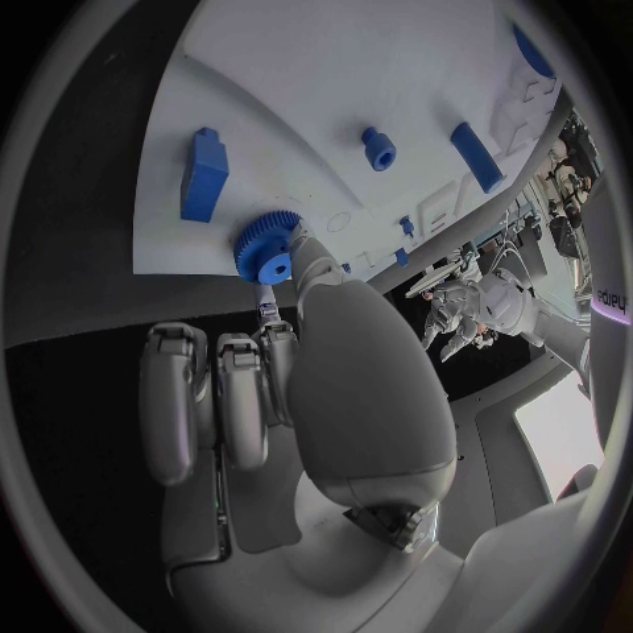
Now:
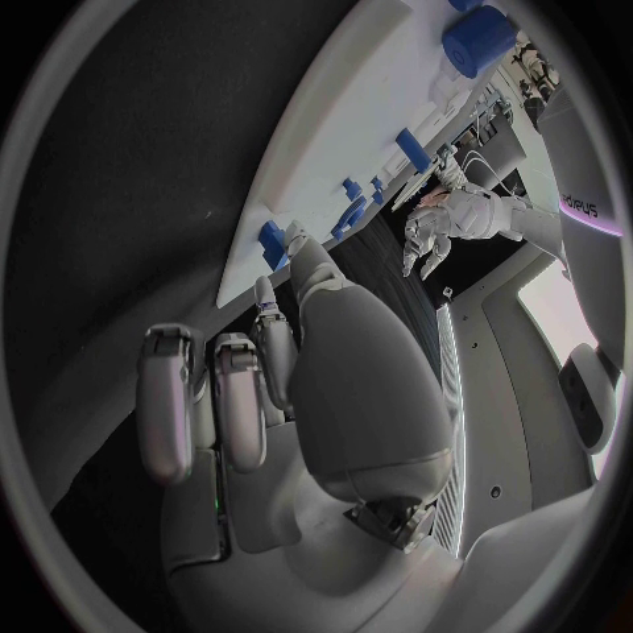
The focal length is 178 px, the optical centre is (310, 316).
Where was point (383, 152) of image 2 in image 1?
[437, 145]
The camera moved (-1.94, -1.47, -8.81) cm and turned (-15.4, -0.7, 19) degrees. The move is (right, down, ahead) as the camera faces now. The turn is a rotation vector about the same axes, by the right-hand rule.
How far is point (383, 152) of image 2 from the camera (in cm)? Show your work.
In image 1: (437, 145)
Lens distortion: too large to triangulate
Estimated depth ≈ 14.3 cm
